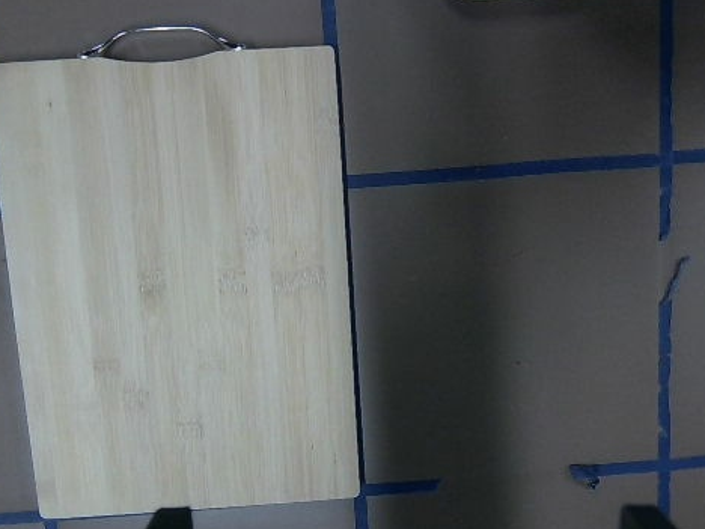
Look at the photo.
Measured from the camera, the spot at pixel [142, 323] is 0.507 metres away.
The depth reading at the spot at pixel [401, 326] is 0.522 metres.
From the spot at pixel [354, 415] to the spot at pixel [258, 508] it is 0.106 metres.
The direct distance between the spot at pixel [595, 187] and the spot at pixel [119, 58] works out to 0.351 metres.
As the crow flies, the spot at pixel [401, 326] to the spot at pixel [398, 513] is 0.149 metres.
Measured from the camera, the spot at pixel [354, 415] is 0.526 metres away.
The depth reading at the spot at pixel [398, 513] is 0.543 metres.
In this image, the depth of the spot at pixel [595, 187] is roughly 0.511 metres.
